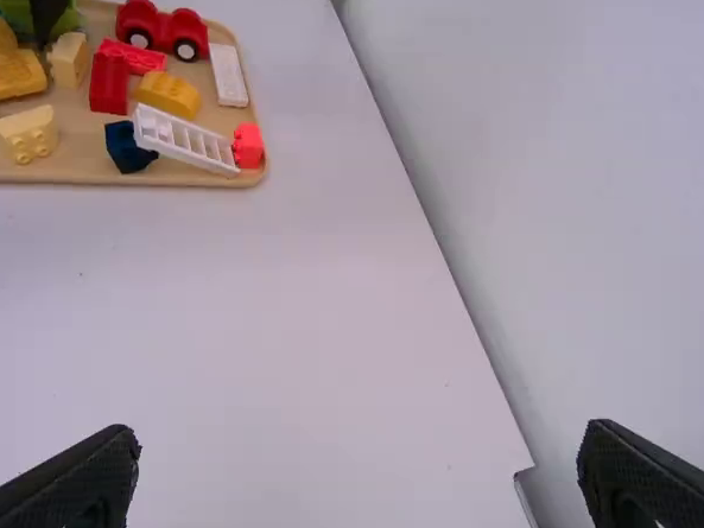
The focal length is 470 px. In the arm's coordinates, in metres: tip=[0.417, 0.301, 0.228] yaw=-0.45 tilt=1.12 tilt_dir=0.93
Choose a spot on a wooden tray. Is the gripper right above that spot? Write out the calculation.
Wooden tray: pixel (81, 160)
Spot straight below the gripper: below the picture
Offset right in the picture ~ -0.171 m
Offset up in the picture ~ 0.301 m
Picture right, in the arm's axes = (cos(yaw), sin(yaw)) = (cos(-0.45), sin(-0.45)) = (0.900, -0.435)
Picture up, in the arm's axes = (-sin(yaw), cos(yaw)) = (0.435, 0.900)
Move = offset right * picture right + offset up * picture up = -0.171 * (0.900, -0.435) + 0.301 * (0.435, 0.900) = (-0.023, 0.345) m
Target = tip + move = (0.417, 0.301) + (-0.023, 0.345) = (0.394, 0.646) m
Distance to move = sqrt((-0.023)**2 + 0.345**2) = 0.346 m
Lined up (within 0.02 m)? 0.346 >= 0.02, so no
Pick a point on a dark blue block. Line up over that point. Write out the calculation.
Dark blue block: pixel (132, 159)
Spot straight below the gripper: below the picture
Offset right in the picture ~ -0.127 m
Offset up in the picture ~ 0.297 m
Picture right, in the arm's axes = (cos(yaw), sin(yaw)) = (cos(-0.45), sin(-0.45)) = (0.900, -0.435)
Picture up, in the arm's axes = (-sin(yaw), cos(yaw)) = (0.435, 0.900)
Move = offset right * picture right + offset up * picture up = -0.127 * (0.900, -0.435) + 0.297 * (0.435, 0.900) = (0.015, 0.323) m
Target = tip + move = (0.417, 0.301) + (0.015, 0.323) = (0.432, 0.624) m
Distance to move = sqrt(0.015**2 + 0.323**2) = 0.323 m
Lined up before moving (within 0.02 m)? 0.323 >= 0.02, so no
